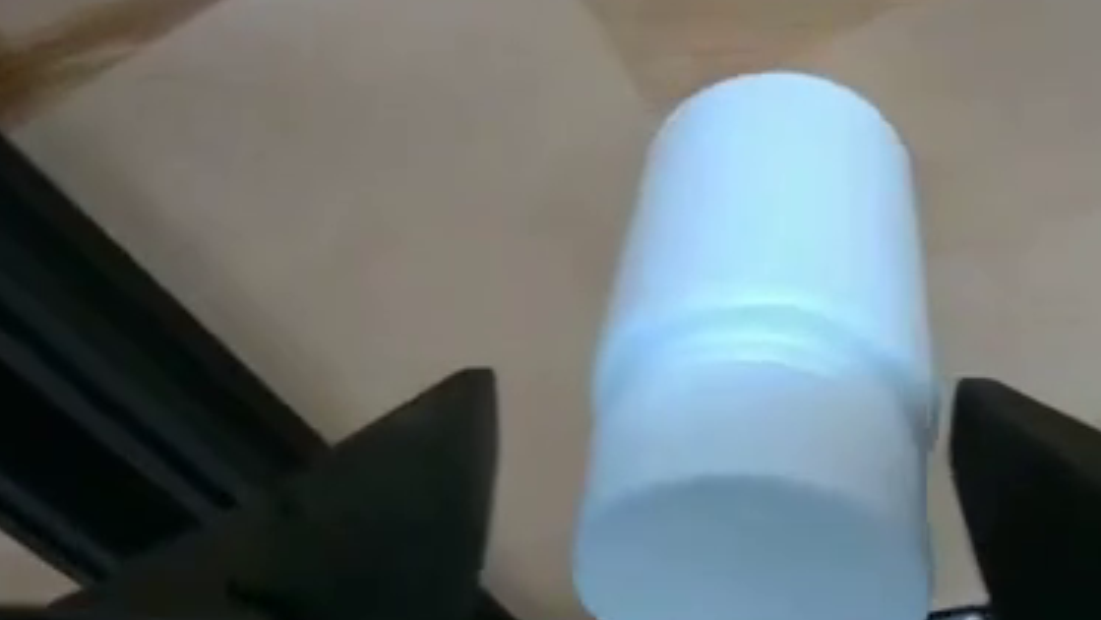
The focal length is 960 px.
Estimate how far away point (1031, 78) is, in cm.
15.0
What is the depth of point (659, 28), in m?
0.15
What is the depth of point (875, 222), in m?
0.12
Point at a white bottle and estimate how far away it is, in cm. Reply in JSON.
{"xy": [751, 565], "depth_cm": 10.4}
